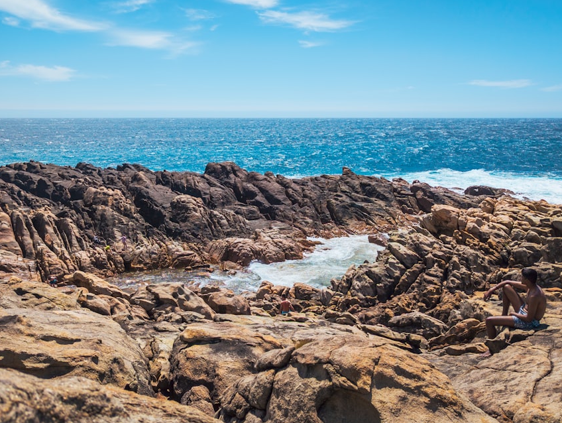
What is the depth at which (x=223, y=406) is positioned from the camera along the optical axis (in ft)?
23.1

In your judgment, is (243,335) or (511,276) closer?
(243,335)

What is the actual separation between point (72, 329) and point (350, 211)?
34.6m

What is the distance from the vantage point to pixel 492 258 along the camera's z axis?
746 inches

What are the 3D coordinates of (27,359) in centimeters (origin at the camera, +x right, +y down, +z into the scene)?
(-412, 241, 716)

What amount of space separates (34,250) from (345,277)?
2065 centimetres

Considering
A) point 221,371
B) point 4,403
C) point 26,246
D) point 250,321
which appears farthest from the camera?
point 26,246

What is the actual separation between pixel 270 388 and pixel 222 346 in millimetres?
3222

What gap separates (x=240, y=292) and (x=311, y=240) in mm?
12003

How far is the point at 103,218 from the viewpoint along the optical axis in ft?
112

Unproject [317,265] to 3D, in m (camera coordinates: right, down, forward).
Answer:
(2.46, 3.70, 30.91)

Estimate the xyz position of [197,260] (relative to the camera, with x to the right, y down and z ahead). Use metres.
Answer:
(-6.00, 3.54, 31.97)

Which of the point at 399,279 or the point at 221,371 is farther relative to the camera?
the point at 399,279

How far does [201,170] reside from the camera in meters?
73.3

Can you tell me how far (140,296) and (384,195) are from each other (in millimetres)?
32329

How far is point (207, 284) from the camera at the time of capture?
28.0 meters

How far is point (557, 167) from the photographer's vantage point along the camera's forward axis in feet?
226

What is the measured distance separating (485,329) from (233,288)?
17534 mm

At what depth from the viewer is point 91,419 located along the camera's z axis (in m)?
3.57

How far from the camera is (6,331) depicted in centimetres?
772

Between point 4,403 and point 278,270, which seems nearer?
point 4,403

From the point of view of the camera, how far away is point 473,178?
211ft

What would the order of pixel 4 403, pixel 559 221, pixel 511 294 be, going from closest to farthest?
pixel 4 403, pixel 511 294, pixel 559 221
